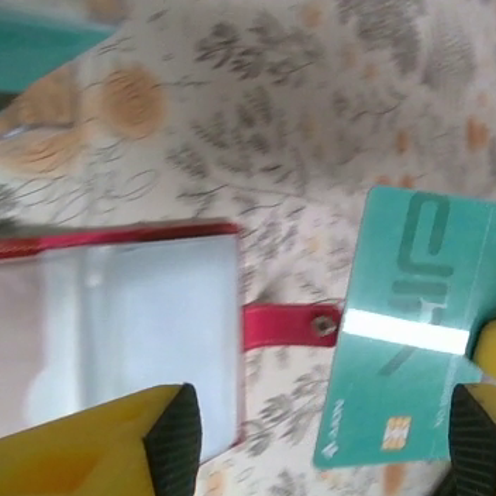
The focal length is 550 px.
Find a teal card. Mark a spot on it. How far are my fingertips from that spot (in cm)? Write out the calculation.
Where the fingertips would meet: pixel (325, 408), depth: about 9.4 cm
Teal card: pixel (433, 252), depth: about 15.6 cm
Ahead = object depth - fingertip depth = 15.6 - 9.4 = 6.2 cm
Right of the fingertips: about 3.2 cm
Down from the fingertips: about -2.2 cm
Distance = sqrt(ahead^2 + right^2 + down^2) = sqrt(6.2^2 + 3.2^2 + (-2.2)^2) = 7.3 cm
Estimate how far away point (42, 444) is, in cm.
7.1
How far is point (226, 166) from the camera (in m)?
0.255
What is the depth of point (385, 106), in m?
0.395
